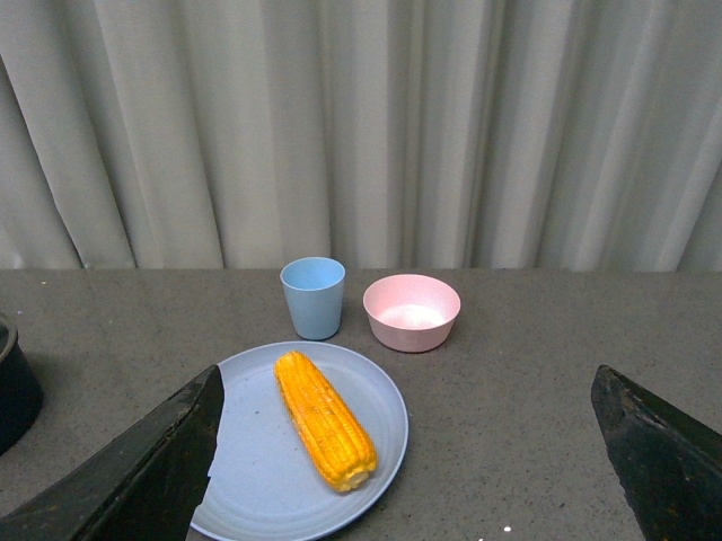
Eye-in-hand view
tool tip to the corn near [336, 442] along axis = 17 centimetres.
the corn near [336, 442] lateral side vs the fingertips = Left.
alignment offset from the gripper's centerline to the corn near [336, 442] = 3 centimetres left; 23 centimetres down.
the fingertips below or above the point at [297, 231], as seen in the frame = Below.
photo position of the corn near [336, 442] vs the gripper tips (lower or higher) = Lower.
